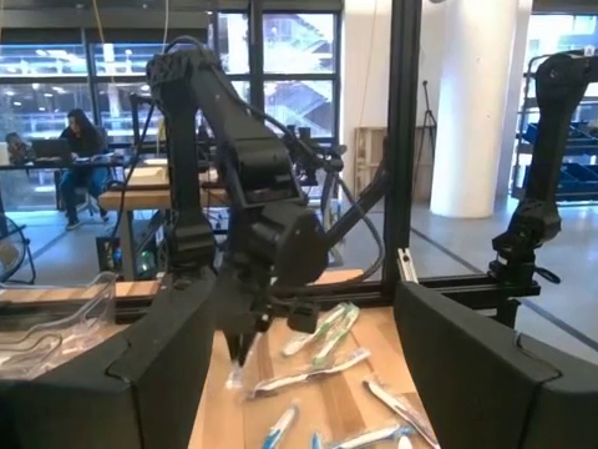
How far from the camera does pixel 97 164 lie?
355.1 centimetres

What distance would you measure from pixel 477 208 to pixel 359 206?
4.040m

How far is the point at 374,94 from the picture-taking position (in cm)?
467.2

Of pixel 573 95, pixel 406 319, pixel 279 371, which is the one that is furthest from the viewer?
pixel 573 95

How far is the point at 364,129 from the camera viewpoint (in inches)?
187.08

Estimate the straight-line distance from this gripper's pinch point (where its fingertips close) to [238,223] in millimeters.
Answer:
314

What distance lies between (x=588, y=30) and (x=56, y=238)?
5.991 m

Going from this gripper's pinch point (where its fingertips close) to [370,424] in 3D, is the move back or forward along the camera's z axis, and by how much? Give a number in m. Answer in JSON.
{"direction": "forward", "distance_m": 0.333}

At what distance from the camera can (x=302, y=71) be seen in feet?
14.845

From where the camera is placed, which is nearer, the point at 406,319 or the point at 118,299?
the point at 406,319

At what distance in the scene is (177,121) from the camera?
0.584 meters

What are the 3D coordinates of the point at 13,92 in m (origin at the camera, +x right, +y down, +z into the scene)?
(-2.862, -1.316, 3.846)

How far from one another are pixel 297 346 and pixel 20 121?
14.774 feet

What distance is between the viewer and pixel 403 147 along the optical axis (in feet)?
2.172

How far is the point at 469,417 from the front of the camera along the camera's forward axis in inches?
3.01

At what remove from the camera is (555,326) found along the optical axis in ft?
8.047

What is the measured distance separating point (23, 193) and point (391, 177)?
4.194 meters

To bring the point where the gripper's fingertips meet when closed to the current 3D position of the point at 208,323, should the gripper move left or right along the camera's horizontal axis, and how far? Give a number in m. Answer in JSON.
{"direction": "left", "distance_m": 0.025}

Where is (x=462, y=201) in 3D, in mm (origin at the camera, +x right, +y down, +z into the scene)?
(1700, -239, 4308)

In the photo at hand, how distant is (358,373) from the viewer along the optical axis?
53.5 cm

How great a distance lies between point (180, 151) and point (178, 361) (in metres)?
0.567

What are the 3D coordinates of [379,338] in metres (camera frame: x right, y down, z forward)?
(0.121, 0.174, 0.621)

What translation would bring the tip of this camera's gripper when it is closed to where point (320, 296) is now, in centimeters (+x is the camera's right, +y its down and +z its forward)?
(3.5, 11.0, 62.4)

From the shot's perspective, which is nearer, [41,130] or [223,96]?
[223,96]

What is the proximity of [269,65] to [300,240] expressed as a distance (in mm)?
4460

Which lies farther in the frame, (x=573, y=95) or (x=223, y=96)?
(x=573, y=95)

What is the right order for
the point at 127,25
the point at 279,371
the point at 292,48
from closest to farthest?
the point at 279,371 → the point at 127,25 → the point at 292,48
